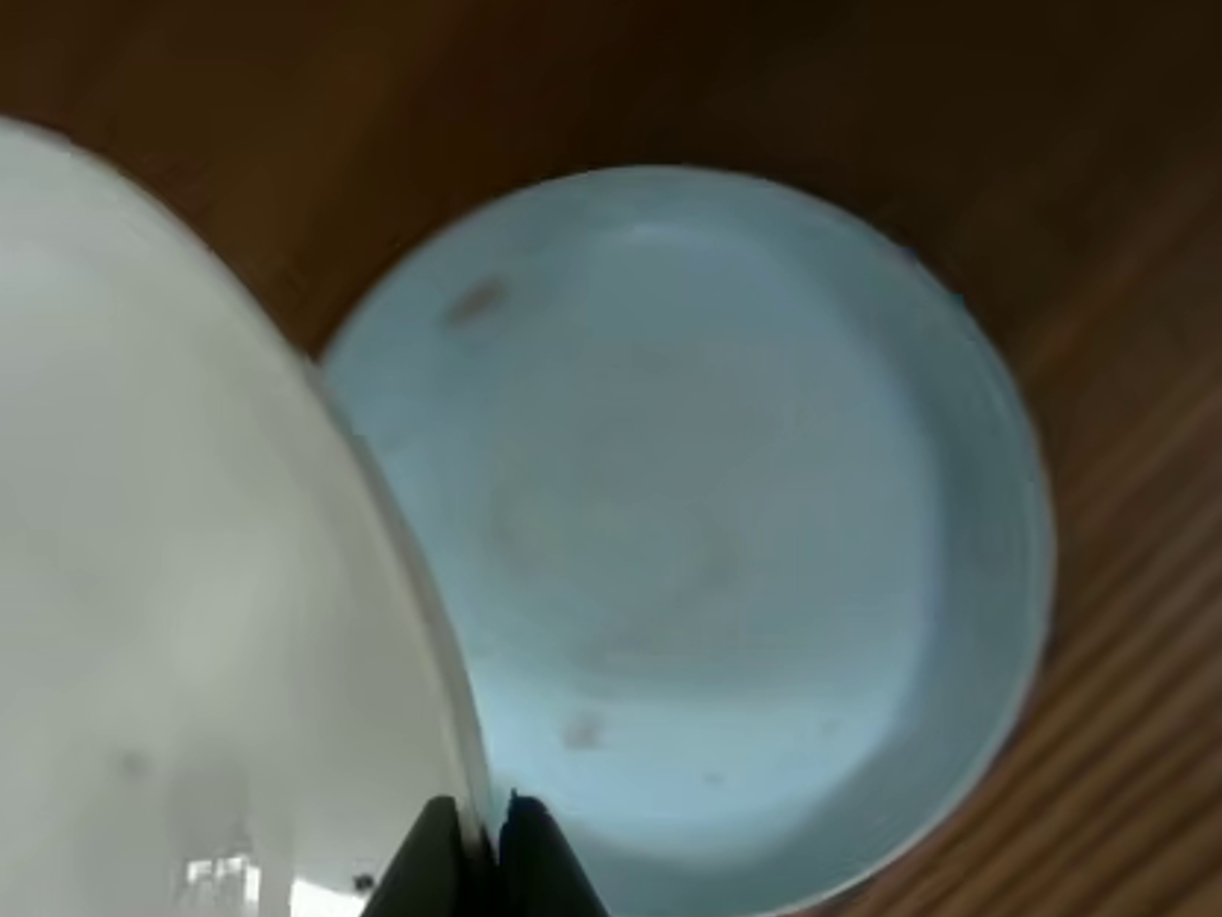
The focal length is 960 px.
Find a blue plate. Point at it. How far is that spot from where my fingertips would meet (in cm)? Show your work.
Where the fingertips would meet: pixel (482, 840), depth ~ 9.5 cm
Blue plate: pixel (732, 524), depth ~ 23.8 cm
Ahead = object depth - fingertip depth = 23.8 - 9.5 = 14.3 cm
Right of the fingertips ~ 6.2 cm
Down from the fingertips ~ -2.6 cm
Total distance = sqrt(ahead**2 + right**2 + down**2) = sqrt(14.3**2 + 6.2**2 + (-2.6)**2) = 15.8 cm
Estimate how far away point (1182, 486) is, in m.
0.212
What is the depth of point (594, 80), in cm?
24.9
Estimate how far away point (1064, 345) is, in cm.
21.8
